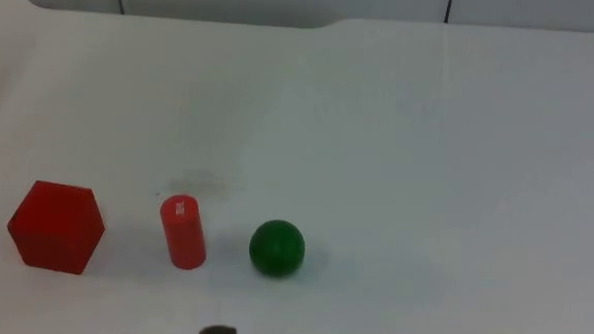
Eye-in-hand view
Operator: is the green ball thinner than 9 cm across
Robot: yes
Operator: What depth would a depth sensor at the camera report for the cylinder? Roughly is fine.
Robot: 47 cm
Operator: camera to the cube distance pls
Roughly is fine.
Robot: 47 cm
